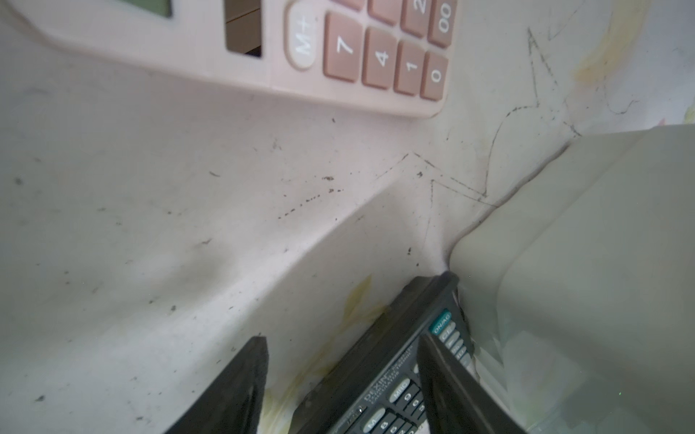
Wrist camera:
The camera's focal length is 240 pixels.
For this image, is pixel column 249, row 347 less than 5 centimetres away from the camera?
nope

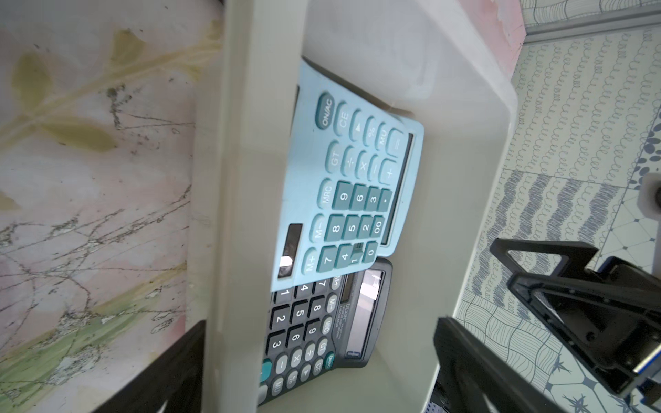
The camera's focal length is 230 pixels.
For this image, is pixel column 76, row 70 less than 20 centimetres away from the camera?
yep

